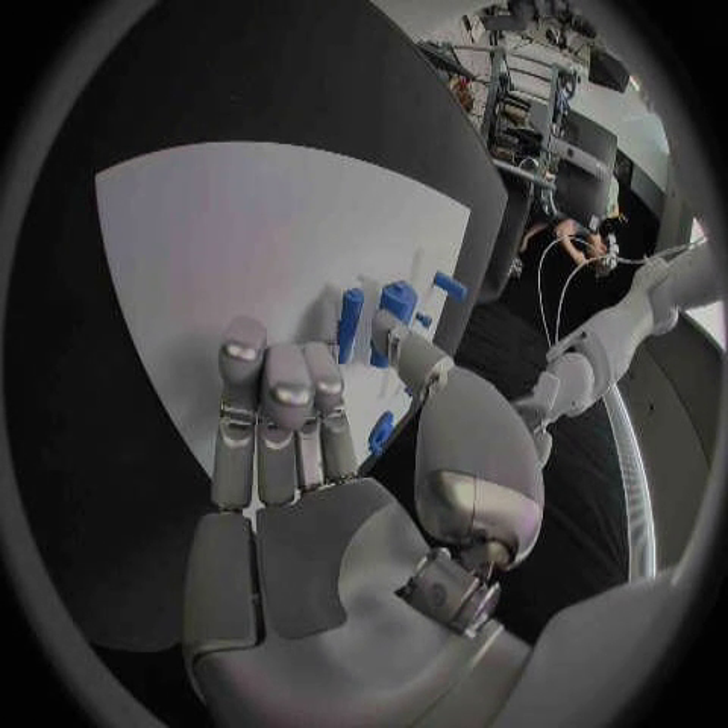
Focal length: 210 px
Measured from the camera, pixel (203,398) is 10 centimeters away.
The distance from the camera to pixel (354,217) comes out to 12 centimeters.
From pixel (363,420) to pixel (217,301) it is 25 centimeters.
The scene depth at pixel (338,313) is 15 centimeters.
